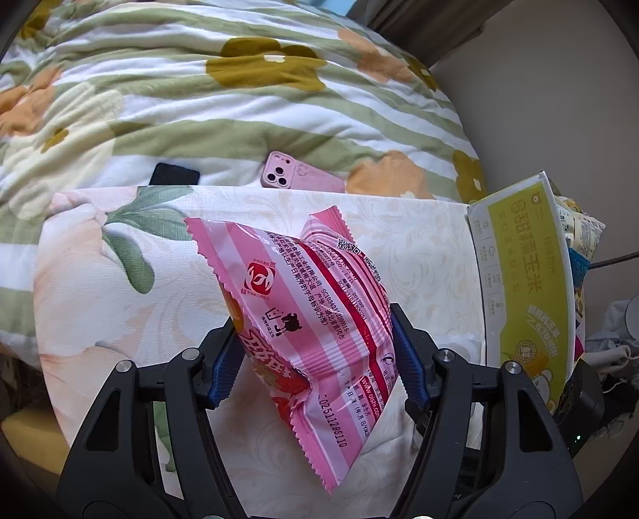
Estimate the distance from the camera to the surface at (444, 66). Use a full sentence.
The surface at (444, 66) has a depth from the camera of 97.3 centimeters.

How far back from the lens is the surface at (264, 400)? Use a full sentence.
The camera's distance to the surface at (264, 400) comes out to 12.6 centimeters.

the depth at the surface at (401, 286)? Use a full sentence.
The surface at (401, 286) has a depth from the camera of 20.1 centimeters.

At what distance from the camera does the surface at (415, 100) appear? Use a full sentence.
Looking through the camera, the surface at (415, 100) is about 72.3 centimeters away.

